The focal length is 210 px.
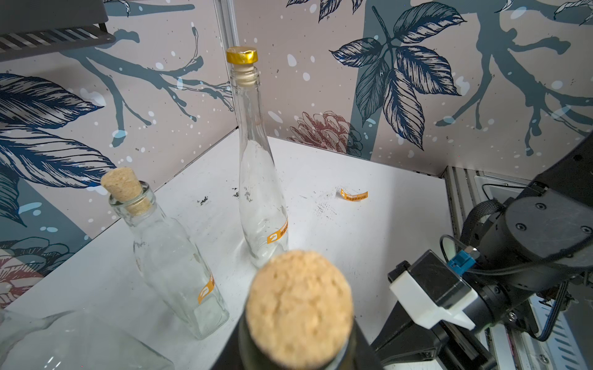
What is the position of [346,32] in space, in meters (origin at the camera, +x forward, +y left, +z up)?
(0.520, -0.127, 0.348)

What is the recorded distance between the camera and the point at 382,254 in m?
0.419

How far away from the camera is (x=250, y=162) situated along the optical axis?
26.0 cm

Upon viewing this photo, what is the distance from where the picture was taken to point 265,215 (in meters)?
0.297

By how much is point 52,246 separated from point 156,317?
283mm

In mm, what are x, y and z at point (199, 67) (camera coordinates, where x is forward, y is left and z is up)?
(625, 288, 320)

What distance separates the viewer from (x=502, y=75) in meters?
0.456

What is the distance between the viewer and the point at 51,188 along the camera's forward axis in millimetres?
397

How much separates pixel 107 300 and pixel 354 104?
2.294 feet

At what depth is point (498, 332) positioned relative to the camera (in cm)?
32.1

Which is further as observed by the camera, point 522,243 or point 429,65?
point 429,65

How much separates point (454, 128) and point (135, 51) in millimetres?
805

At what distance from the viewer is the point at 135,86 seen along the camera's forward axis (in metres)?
0.487

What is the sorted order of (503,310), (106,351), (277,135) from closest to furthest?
(106,351) < (503,310) < (277,135)

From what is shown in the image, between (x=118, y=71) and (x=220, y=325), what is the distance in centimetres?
52.5

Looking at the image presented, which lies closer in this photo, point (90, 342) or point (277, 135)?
point (90, 342)

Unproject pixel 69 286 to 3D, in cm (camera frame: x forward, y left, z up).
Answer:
(37.5, 40.8, -18.0)

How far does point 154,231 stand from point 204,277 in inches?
3.36

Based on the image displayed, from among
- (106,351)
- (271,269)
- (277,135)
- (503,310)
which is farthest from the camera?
(277,135)

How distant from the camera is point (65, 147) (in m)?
0.402

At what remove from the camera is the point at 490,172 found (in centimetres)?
59.2

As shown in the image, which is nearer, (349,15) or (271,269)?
(271,269)

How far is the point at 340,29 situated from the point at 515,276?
1.823 ft
